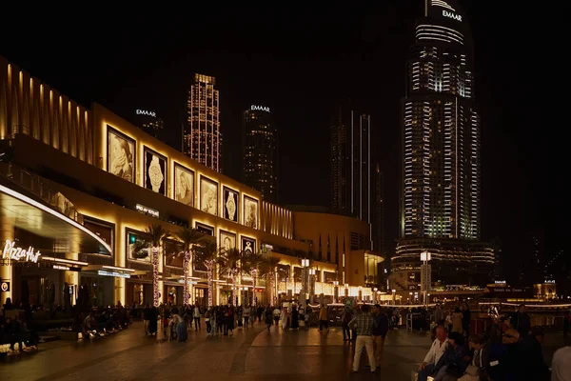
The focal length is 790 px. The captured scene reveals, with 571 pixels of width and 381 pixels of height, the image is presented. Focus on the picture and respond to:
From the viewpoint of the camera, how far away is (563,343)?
3136 cm

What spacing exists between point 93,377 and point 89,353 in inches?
295

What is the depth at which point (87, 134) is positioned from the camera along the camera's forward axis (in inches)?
2409

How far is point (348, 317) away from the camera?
32.5m

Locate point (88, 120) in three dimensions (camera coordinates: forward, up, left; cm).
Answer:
(6147, 543, 1534)

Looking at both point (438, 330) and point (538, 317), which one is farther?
point (538, 317)

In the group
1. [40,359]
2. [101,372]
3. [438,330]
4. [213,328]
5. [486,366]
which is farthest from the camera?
[213,328]

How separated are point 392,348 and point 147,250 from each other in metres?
43.3

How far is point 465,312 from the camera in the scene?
34406mm

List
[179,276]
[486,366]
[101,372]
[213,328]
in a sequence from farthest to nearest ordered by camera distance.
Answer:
[179,276]
[213,328]
[101,372]
[486,366]

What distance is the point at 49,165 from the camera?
5250 centimetres

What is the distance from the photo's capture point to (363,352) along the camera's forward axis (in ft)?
80.4

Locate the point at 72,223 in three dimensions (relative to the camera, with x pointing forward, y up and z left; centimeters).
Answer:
(3198, -133, 860)

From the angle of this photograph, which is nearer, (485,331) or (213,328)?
(485,331)

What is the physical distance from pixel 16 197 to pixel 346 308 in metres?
16.5

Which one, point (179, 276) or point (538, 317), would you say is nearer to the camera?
point (538, 317)

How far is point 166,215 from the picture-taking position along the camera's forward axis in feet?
251

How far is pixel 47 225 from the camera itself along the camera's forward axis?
109 ft

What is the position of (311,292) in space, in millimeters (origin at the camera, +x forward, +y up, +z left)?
(72562, -9381, -2400)

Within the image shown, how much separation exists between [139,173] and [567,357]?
2540 inches

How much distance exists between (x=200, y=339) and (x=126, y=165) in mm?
36128

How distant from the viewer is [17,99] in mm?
50625

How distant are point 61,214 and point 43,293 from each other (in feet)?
62.8
